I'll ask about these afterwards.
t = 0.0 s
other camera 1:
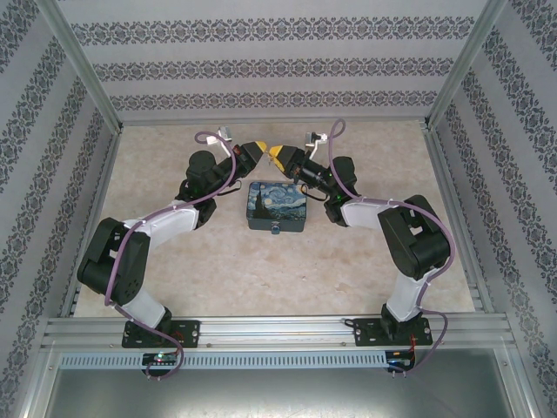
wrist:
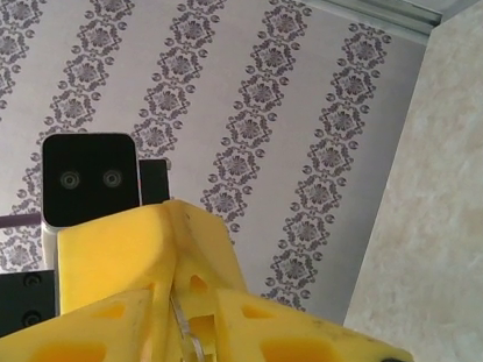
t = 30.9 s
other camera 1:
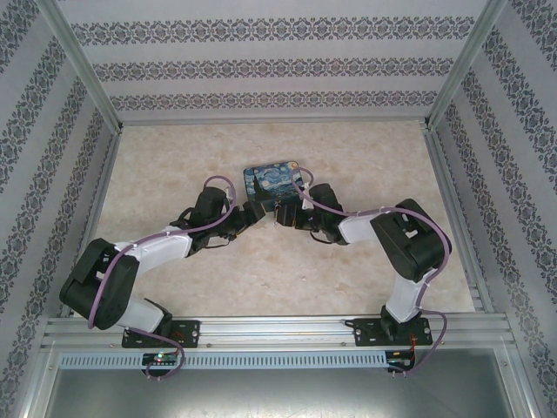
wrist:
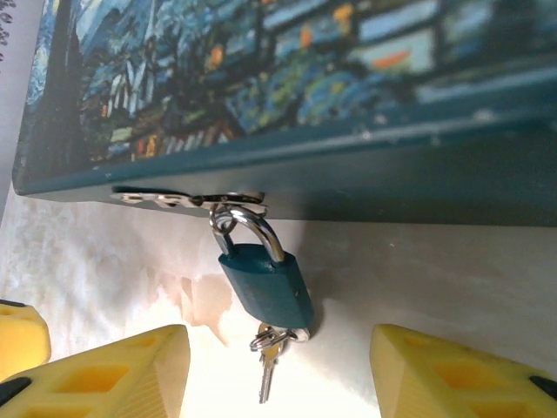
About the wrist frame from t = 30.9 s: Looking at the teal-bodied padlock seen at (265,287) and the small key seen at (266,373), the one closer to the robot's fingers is the teal-bodied padlock.
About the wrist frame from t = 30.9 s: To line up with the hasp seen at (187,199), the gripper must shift left.
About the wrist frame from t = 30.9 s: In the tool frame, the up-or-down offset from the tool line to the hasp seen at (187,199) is 4.0cm up.
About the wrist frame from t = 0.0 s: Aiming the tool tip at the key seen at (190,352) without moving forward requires 0.1cm right and 2.4cm down.
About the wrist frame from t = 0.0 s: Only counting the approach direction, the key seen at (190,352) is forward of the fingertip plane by 0.9cm.
